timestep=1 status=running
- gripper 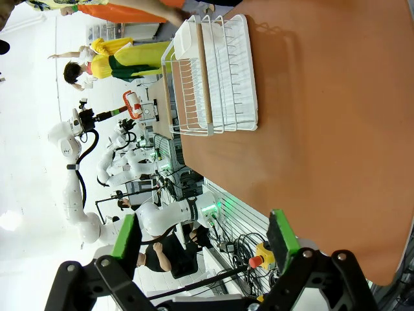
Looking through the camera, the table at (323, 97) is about 38.9 cm away.
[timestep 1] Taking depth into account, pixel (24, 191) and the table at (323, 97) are 507.5 cm apart.
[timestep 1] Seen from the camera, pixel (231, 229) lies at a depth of 111.4 cm.
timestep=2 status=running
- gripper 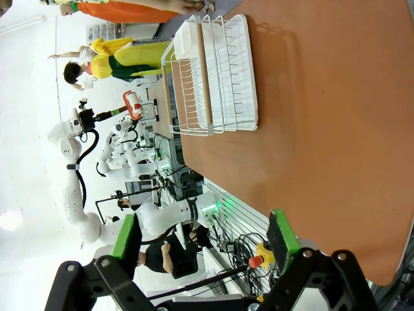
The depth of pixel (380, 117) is 28.3 cm.
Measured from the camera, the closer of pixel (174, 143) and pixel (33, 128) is pixel (174, 143).
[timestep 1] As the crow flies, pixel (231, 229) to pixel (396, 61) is 101.6 cm.
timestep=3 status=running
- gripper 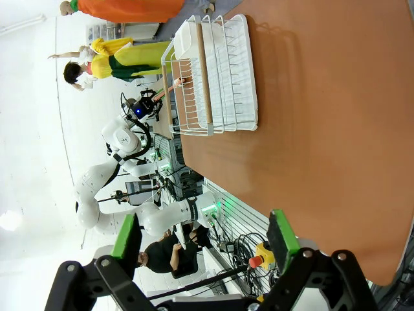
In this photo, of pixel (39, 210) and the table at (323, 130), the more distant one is pixel (39, 210).
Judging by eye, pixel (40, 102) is 360.8 cm from the camera.
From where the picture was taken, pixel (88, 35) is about 382.7 cm away.
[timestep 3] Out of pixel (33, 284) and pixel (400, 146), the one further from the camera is pixel (33, 284).
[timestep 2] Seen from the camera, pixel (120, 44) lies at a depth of 319.7 cm.
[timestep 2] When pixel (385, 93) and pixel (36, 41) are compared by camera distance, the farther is pixel (36, 41).
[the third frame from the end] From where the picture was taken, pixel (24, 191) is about 361.1 cm away.
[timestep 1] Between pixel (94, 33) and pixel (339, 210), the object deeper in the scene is pixel (94, 33).
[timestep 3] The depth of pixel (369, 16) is 24.5 cm.
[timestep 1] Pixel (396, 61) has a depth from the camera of 23.1 cm.
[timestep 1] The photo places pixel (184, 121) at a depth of 127.6 cm.
